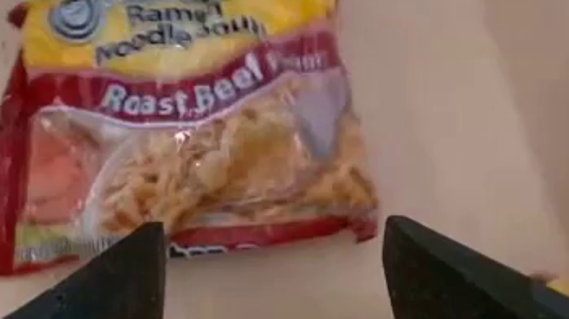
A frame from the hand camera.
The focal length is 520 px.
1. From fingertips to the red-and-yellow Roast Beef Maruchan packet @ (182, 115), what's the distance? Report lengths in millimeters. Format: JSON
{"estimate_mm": 103}
